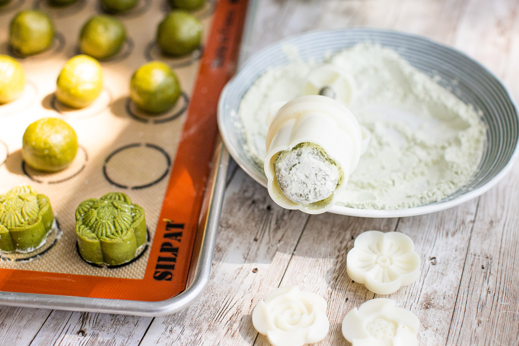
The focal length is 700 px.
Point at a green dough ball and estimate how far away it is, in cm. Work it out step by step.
Pixel: (49, 145)
Edges: (21, 152), (77, 137)
Span in the image = sqrt((77 - 21)^2 + (152 - 137)^2) = 58 px
Actual span ≈ 3.7 cm
Distance = focal length * actual span / span in the image = 700 * 3.7 / 58 = 44.7 cm
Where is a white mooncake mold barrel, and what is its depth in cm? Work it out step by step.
Pixel: (318, 133)
Edges: (289, 208), (330, 98)
Span in the image = sqrt((330 - 289)^2 + (208 - 98)^2) = 117 px
Actual span ≈ 6.7 cm
Distance = focal length * actual span / span in the image = 700 * 6.7 / 117 = 40.1 cm
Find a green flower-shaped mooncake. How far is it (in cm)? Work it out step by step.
Pixel: (110, 229)
Edges: (88, 261), (130, 199)
Span in the image = sqrt((130 - 88)^2 + (261 - 199)^2) = 75 px
Actual span ≈ 4.4 cm
Distance = focal length * actual span / span in the image = 700 * 4.4 / 75 = 41.1 cm
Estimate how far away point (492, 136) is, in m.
0.474
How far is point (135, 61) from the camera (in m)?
0.561
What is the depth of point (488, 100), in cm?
49.4
